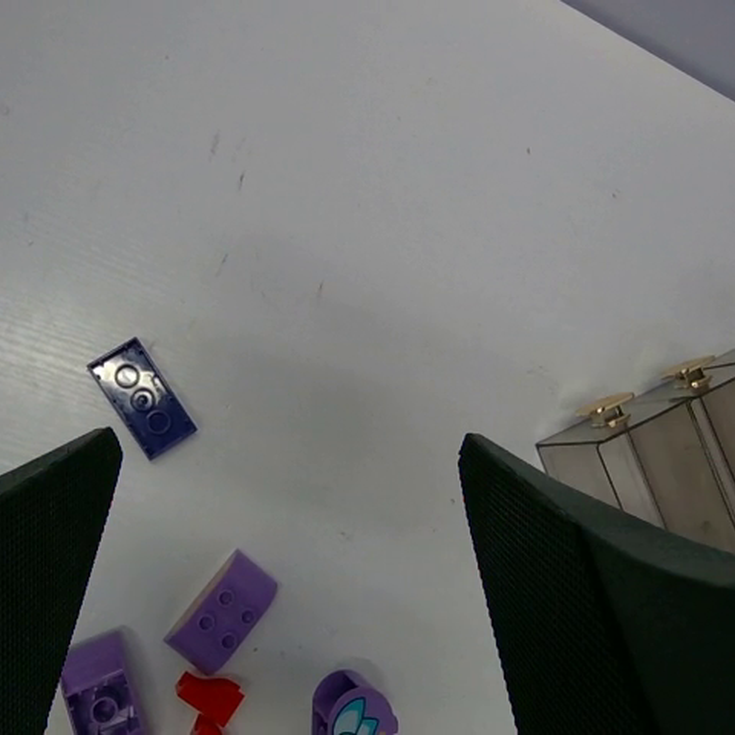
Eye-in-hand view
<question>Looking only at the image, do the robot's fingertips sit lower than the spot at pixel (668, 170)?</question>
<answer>Yes.</answer>
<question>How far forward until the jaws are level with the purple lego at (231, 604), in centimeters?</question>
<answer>It's 2.6 centimeters.</answer>
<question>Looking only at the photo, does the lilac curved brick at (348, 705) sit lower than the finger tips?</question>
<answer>Yes.</answer>
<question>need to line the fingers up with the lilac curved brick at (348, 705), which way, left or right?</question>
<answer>Going by the photo, right.</answer>
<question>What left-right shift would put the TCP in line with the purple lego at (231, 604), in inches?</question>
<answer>My estimate is 1.4 inches to the left.</answer>
